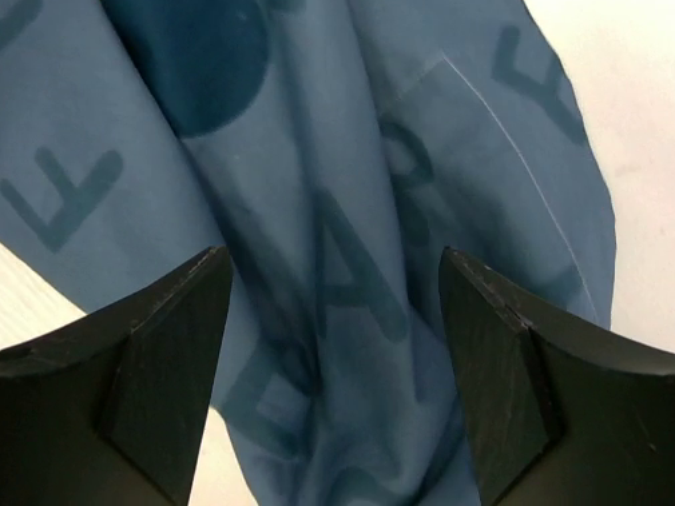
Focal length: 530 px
> How much reach is still needed along the approach axis to get level with the blue cloth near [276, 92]? (Unit: millimetres) No need to be exact.
The axial distance from the jaws to the blue cloth is 95mm.
> Which side of the fingers is the blue cloth on, and how far over? (Unit: millimetres) No need to be exact.
Laterally, the blue cloth lies away from the gripper tips by 25mm to the left.
